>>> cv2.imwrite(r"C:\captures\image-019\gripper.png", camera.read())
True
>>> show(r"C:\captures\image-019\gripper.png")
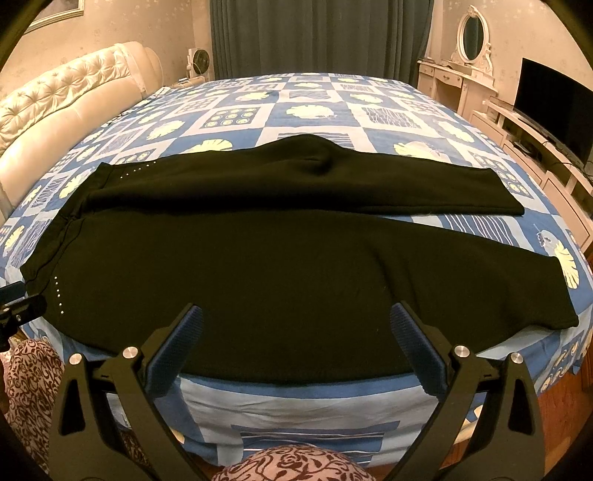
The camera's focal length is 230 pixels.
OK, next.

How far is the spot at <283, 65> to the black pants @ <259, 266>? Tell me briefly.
roughly 304.1 cm
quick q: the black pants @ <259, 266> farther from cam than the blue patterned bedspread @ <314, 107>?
No.
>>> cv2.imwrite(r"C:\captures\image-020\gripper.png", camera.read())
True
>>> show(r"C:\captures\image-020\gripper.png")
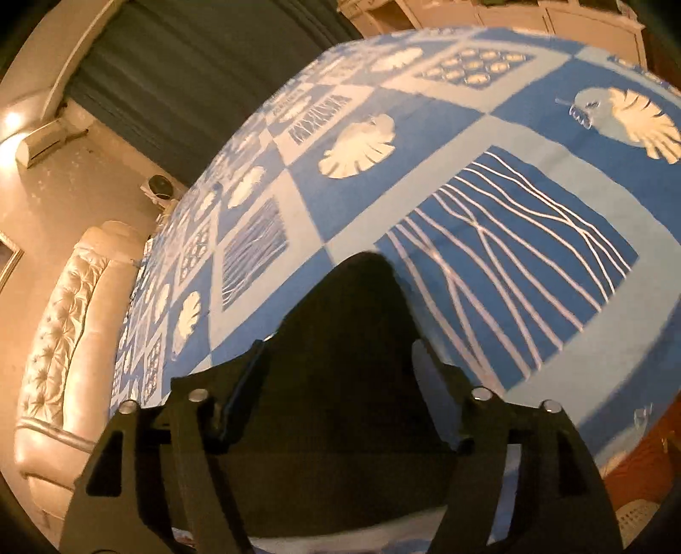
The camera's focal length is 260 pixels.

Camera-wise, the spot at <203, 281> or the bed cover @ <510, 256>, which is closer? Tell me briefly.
the bed cover @ <510, 256>
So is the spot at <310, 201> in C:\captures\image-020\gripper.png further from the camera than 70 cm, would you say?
No.
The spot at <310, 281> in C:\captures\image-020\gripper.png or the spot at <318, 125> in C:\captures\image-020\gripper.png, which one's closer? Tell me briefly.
The spot at <310, 281> in C:\captures\image-020\gripper.png is closer to the camera.
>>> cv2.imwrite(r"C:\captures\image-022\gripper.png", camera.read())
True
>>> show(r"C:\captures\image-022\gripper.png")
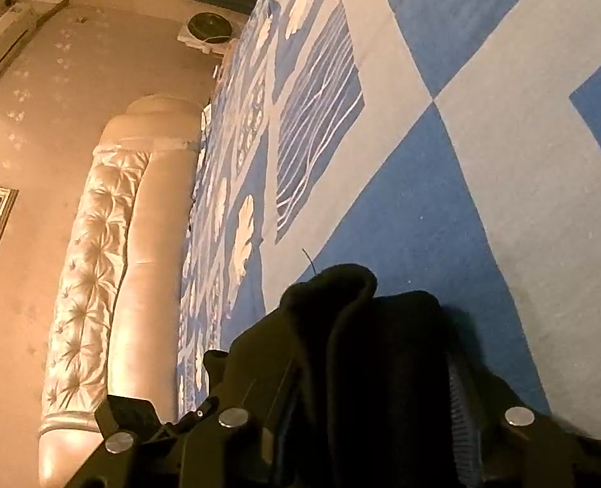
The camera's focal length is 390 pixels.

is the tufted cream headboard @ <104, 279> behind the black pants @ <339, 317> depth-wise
Yes.
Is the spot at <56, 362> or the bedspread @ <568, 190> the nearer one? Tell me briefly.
The bedspread @ <568, 190> is nearer.
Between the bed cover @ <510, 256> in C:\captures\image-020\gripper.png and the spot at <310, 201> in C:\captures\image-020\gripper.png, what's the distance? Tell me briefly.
Roughly 25.3 cm.
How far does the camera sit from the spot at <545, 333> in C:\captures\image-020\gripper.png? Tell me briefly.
Approximately 11.4 cm.
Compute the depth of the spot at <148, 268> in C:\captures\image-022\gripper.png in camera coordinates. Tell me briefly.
Roughly 151.3 cm.
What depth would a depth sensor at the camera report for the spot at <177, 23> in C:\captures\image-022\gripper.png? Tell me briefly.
I'd say 274.1 cm.
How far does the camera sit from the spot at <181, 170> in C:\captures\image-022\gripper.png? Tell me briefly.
Around 176.4 cm.
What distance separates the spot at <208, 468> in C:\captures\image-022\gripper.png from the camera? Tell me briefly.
That's 6.6 cm.
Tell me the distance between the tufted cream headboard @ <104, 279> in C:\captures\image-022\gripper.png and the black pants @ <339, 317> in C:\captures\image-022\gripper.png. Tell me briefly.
I'd say 162.0 cm.
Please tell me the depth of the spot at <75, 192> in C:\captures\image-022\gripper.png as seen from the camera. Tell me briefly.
I'd say 189.4 cm.
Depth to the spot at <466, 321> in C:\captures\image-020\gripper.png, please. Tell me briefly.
Depth: 15.1 cm.
